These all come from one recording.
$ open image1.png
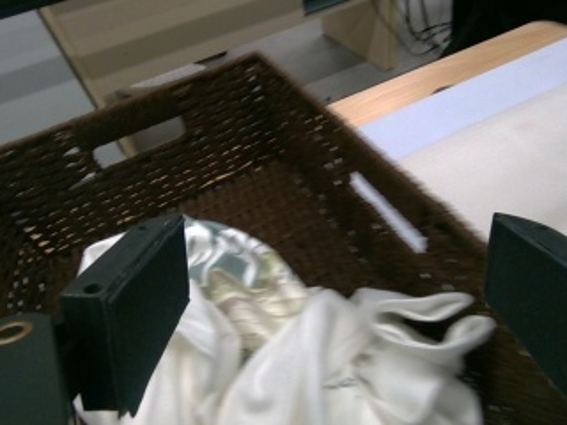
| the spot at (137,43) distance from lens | 120.2cm |
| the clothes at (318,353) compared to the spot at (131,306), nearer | the spot at (131,306) |
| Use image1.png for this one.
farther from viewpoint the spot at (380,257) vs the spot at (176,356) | the spot at (380,257) |
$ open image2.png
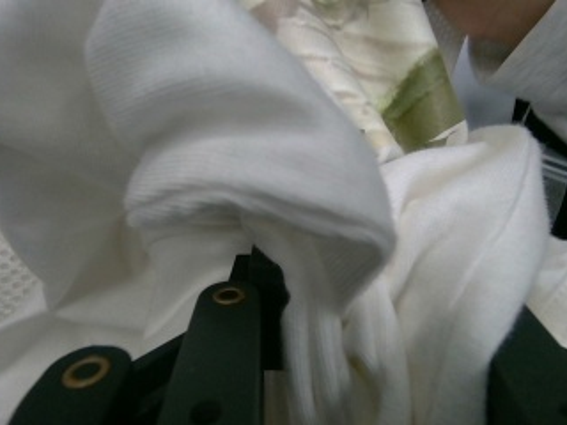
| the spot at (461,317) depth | 6.2cm |
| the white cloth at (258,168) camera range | 7.1cm |
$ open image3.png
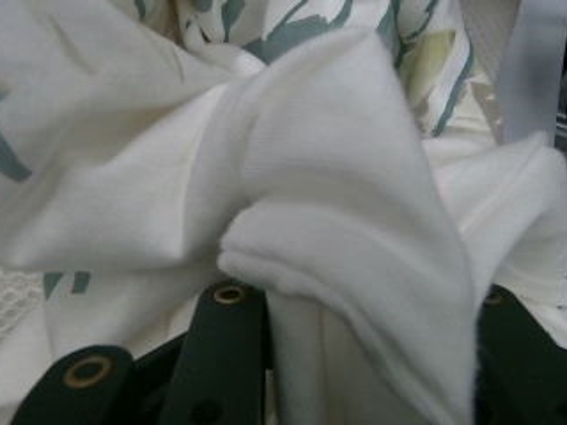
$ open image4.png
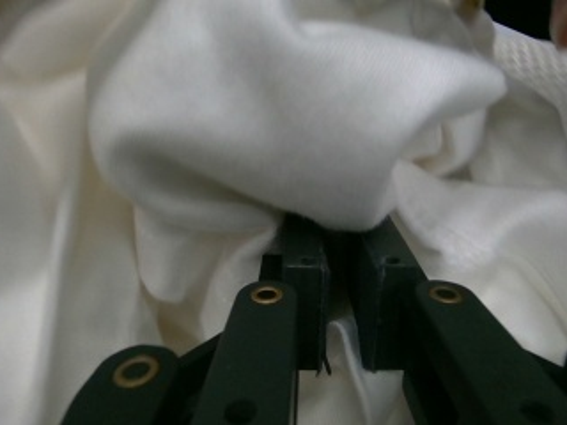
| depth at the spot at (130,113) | 8.2cm |
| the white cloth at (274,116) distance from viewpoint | 7.9cm |
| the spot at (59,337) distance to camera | 9.8cm |
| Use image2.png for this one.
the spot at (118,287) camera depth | 13.0cm |
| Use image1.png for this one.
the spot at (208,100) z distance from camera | 35.1cm |
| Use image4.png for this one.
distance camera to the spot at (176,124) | 8.0cm |
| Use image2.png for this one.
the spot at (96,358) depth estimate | 6.2cm |
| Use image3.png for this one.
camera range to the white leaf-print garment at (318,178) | 7.1cm |
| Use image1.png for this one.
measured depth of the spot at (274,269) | 24.1cm |
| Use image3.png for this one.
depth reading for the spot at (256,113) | 7.6cm |
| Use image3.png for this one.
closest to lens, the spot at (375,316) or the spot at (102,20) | the spot at (375,316) |
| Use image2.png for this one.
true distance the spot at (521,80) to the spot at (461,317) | 17.2cm |
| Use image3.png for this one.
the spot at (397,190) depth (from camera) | 6.6cm |
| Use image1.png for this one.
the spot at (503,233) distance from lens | 8.7cm |
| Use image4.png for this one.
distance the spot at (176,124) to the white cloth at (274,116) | 2.0cm |
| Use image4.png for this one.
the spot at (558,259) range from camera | 11.9cm |
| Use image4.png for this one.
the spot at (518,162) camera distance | 14.9cm |
